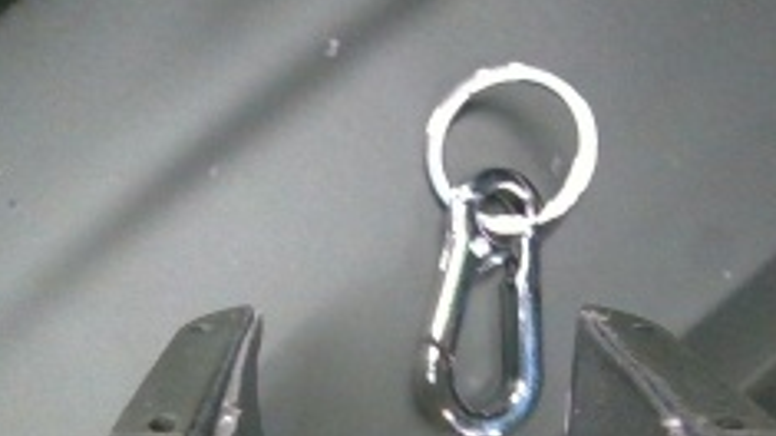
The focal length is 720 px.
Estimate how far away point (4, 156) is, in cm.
13.4
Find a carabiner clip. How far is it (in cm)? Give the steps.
Location: (493, 196)
Opposite edges: (437, 303), (536, 303)
Size in pixels = 536 − 437 = 99 px
Actual size ≈ 1.9 cm
Distance from the camera = focal length × actual size ÷ size in pixels = 720 × 1.9 ÷ 99 = 13.8 cm
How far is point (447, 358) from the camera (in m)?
0.133
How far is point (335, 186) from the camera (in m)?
0.137
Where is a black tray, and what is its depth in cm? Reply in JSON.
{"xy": [70, 133], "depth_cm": 13.5}
